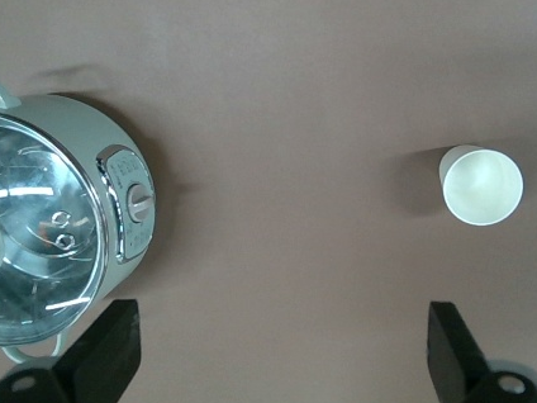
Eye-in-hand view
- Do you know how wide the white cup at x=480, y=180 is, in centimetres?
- Close to 7.6 cm.
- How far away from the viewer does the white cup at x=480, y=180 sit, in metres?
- Around 0.486 m.
